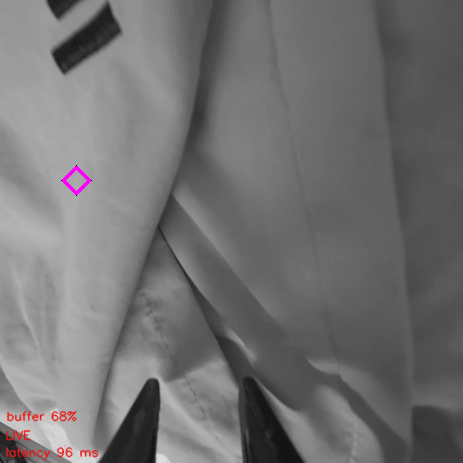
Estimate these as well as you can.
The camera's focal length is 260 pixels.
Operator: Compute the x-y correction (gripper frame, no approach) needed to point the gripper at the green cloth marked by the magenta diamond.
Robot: Left by 39 mm / up by 67 mm
